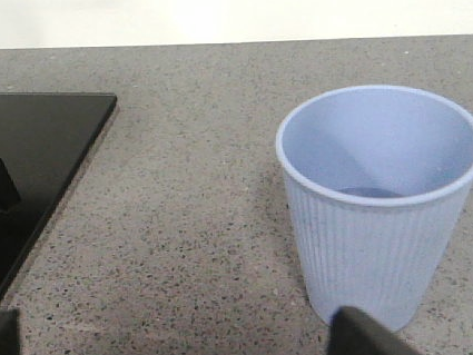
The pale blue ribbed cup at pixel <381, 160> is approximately 7.6 cm in width.
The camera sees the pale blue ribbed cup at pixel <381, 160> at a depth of 27.4 cm.
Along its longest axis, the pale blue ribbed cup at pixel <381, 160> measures 11.6 cm.
